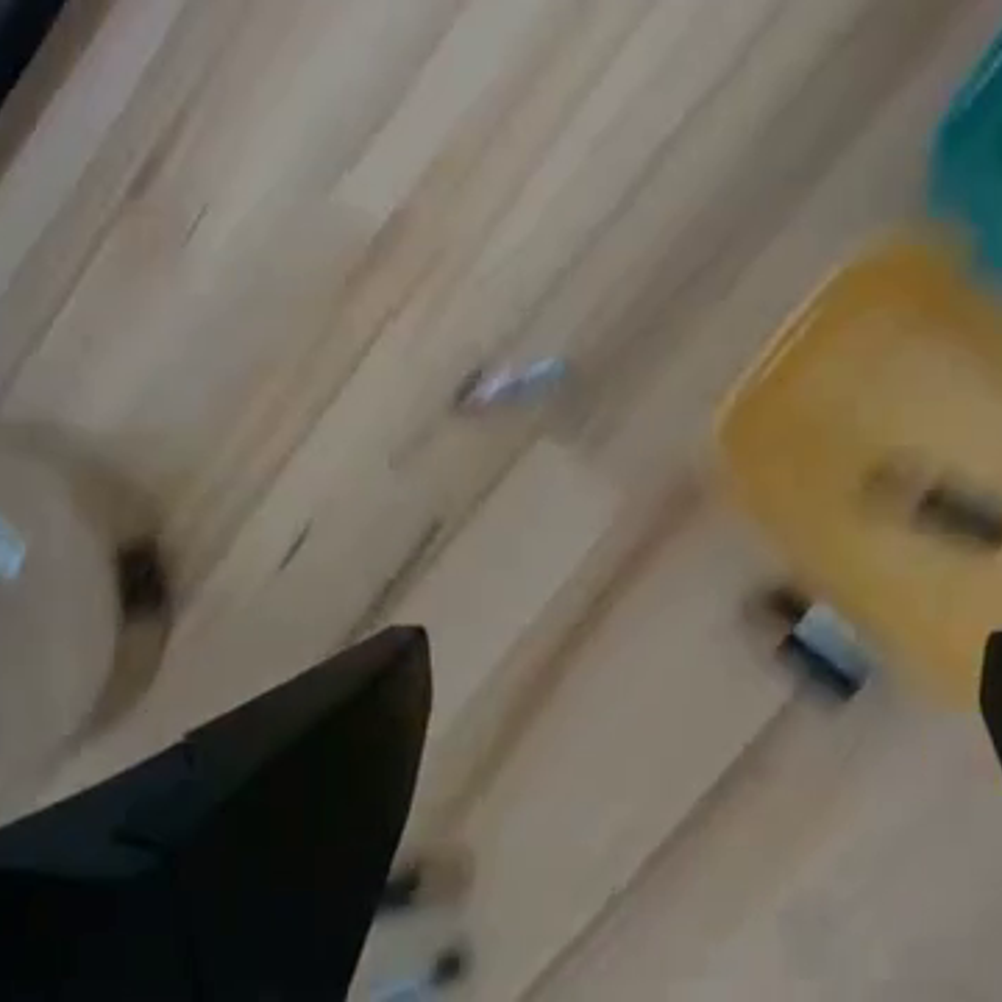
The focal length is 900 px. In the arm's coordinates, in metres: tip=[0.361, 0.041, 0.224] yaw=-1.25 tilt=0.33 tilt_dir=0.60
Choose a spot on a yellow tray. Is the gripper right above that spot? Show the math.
Yellow tray: at (978, 502)
Going straight down, the gripper lands at: (709, 541)
Error right in the picture ≈ 0.094 m
Error up in the picture ≈ 0.014 m
Picture right, in the arm's axes = (cos(yaw), sin(yaw)) = (cos(-1.25), sin(-1.25)) = (0.315, -0.949)
Picture up, in the arm's axes = (-sin(yaw), cos(yaw)) = (0.949, 0.315)
Move = error right · picture right + error up · picture up = 0.094 · (0.315, -0.949) + 0.014 · (0.949, 0.315) = (0.043, -0.085) m
Goal = tip + move = (0.361, 0.041) + (0.043, -0.085) = (0.404, -0.044) m
Length of the move = √(0.043² + (-0.085)²) = 0.095 m
Lined up (within 0.02 m)? 0.095 ≥ 0.02, so no
